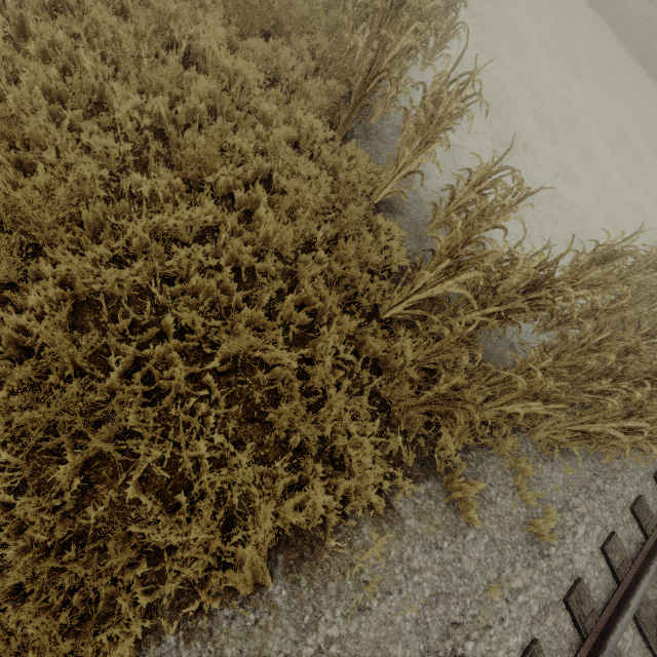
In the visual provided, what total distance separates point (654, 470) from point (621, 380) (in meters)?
1.81

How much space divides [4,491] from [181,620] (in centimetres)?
178

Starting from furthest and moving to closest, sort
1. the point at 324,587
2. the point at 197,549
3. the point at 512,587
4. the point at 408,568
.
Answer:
the point at 512,587
the point at 408,568
the point at 324,587
the point at 197,549

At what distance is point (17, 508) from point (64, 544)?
64 cm

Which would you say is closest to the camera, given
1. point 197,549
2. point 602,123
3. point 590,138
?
point 197,549

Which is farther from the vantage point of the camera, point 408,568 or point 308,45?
point 308,45

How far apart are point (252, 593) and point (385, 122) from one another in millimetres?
8171

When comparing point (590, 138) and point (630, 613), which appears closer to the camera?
point (630, 613)

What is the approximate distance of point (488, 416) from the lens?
4156 mm

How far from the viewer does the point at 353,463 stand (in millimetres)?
3664

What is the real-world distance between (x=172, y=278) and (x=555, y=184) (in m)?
11.5

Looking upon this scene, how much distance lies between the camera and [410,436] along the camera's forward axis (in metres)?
4.38

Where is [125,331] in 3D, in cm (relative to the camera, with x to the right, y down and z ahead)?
(-214, 3, 347)

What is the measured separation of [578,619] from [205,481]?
14.4 ft

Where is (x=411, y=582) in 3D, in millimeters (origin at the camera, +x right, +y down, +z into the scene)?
(819, 2518, 3256)

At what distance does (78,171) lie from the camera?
353 centimetres

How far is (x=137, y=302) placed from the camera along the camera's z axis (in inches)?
142

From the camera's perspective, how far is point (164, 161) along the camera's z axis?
4.39 metres

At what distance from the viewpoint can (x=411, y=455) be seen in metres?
4.05

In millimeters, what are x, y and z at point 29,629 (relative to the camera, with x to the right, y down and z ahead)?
(-2007, 2021, 2203)

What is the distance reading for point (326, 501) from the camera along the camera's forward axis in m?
3.30

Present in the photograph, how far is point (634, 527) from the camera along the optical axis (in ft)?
15.5

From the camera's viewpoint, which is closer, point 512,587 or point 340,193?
point 512,587
